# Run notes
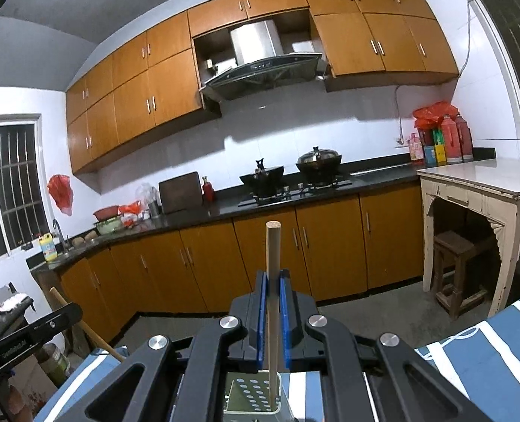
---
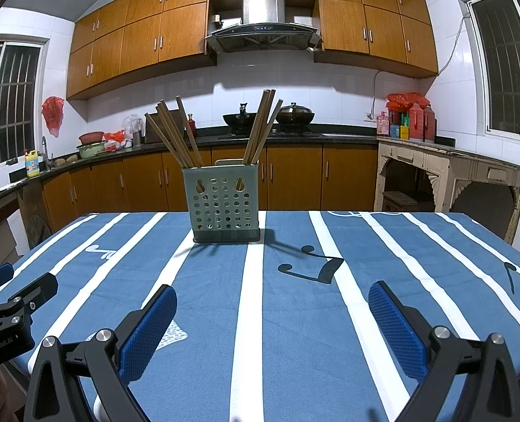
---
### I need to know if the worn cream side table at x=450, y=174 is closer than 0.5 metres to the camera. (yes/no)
no

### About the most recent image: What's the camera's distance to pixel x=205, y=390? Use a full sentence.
Pixel x=205, y=390 sits 0.16 metres from the camera.

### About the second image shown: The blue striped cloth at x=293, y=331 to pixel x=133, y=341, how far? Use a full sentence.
The distance separating the blue striped cloth at x=293, y=331 and pixel x=133, y=341 is roughly 0.20 metres.

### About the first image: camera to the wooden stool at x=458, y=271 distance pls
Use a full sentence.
Looking through the camera, the wooden stool at x=458, y=271 is about 0.80 metres away.

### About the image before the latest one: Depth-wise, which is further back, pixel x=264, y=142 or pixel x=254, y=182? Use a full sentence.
Seen from the camera, of pixel x=264, y=142 and pixel x=254, y=182 the further one is pixel x=264, y=142.

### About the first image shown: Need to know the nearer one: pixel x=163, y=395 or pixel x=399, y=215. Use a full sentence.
Of pixel x=163, y=395 and pixel x=399, y=215, the lower depth value goes to pixel x=163, y=395.

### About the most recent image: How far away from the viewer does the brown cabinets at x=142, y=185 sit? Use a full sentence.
The brown cabinets at x=142, y=185 sits 1.65 metres from the camera.

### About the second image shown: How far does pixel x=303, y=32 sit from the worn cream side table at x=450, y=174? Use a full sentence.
The vector from the worn cream side table at x=450, y=174 to pixel x=303, y=32 has a length of 1.43 metres.

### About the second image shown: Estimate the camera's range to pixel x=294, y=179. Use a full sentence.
Pixel x=294, y=179 appears at a camera distance of 1.58 metres.

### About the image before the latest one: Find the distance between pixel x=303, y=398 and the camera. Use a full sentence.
Pixel x=303, y=398 appears at a camera distance of 0.28 metres.

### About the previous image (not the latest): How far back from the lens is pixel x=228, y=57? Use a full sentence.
The estimated depth of pixel x=228, y=57 from the camera is 1.70 metres.

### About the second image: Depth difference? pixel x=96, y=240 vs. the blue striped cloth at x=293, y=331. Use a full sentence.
The depth of pixel x=96, y=240 exceeds that of the blue striped cloth at x=293, y=331 by 0.22 metres.

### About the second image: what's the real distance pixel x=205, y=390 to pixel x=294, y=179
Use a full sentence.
The direct distance between pixel x=205, y=390 and pixel x=294, y=179 works out to 1.50 metres.

